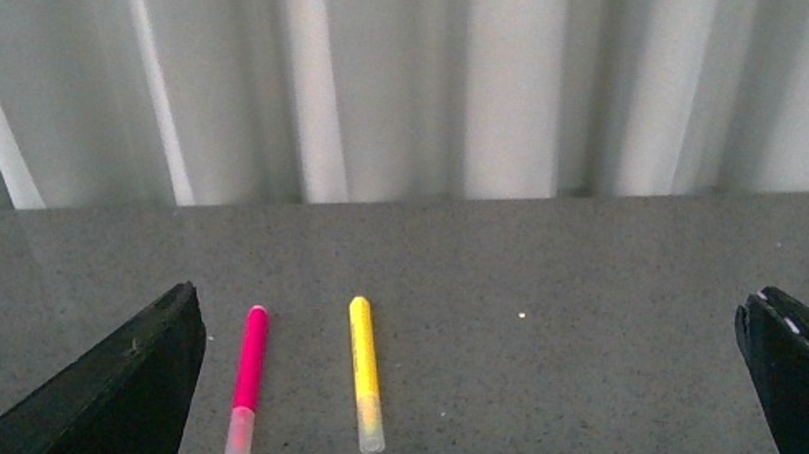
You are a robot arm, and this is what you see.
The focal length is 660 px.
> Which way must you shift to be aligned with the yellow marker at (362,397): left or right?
left
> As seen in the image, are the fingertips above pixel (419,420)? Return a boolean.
true
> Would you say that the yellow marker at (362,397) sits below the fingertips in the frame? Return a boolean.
true
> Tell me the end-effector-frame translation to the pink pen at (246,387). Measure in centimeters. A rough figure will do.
left: 12 cm, down: 29 cm, forward: 23 cm
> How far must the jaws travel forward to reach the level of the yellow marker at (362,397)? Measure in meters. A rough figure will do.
0.22 m
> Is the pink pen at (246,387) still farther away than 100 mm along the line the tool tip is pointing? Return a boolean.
true
